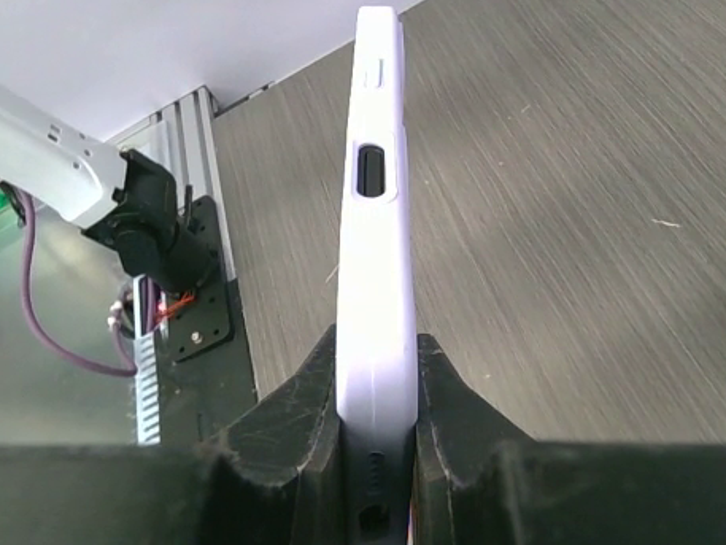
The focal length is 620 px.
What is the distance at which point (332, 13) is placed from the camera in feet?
2.665

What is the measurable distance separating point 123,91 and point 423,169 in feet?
1.503

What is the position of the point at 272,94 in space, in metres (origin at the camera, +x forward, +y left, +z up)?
(0.781, 0.112, 0.222)

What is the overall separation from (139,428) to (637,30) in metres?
0.611

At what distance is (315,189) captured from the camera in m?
0.663

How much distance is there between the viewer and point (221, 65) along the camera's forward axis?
84.1 cm

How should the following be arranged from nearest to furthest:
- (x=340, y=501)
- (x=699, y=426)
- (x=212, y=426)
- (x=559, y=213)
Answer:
(x=340, y=501) → (x=699, y=426) → (x=559, y=213) → (x=212, y=426)

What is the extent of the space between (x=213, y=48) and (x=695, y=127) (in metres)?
0.591

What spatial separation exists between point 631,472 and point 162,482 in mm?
25

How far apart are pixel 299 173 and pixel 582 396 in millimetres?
389

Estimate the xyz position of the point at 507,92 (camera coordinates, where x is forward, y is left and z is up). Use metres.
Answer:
(0.615, -0.145, 0.180)

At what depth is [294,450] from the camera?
7.8 cm

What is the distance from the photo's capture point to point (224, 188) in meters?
0.728

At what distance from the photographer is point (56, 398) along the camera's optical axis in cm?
66.7

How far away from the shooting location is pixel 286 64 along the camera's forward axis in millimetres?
857

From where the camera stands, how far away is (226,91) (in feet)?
2.867

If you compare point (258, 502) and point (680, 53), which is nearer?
point (258, 502)

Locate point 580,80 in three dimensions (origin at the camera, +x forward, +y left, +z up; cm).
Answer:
(58.4, -20.8, 18.4)

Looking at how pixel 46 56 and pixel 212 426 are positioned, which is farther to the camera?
pixel 46 56

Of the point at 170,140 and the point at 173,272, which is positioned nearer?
the point at 173,272

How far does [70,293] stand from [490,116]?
0.521 metres

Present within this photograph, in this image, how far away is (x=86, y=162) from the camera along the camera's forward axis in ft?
1.701

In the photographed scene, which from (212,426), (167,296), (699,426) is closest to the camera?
(699,426)
